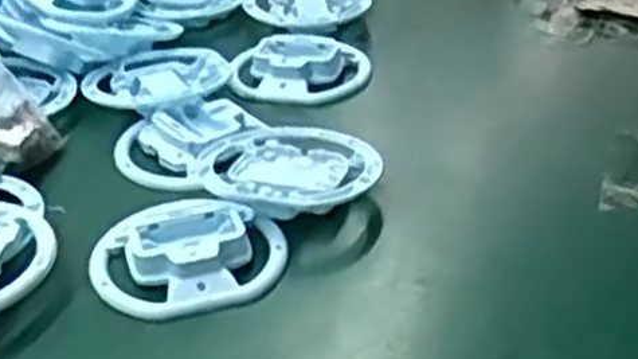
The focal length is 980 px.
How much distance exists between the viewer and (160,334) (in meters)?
0.48

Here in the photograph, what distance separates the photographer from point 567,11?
819 mm

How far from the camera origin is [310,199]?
1.789ft

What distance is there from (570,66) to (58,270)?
43.4 centimetres

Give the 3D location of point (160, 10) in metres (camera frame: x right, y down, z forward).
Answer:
(-0.132, -0.141, 0.815)

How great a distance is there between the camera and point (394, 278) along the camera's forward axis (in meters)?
0.53

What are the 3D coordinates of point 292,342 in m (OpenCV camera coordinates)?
(-0.013, 0.079, 0.480)

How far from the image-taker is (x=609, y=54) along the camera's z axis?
2.485 ft

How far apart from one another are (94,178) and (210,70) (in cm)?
13.4

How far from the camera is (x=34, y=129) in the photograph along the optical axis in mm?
629

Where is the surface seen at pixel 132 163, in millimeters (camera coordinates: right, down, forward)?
(-122, -10, 635)

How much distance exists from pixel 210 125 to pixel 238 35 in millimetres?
191

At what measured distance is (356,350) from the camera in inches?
18.75

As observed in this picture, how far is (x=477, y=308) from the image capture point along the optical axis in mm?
482

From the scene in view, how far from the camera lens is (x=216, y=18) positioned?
832mm

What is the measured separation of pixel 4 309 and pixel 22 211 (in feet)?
0.27
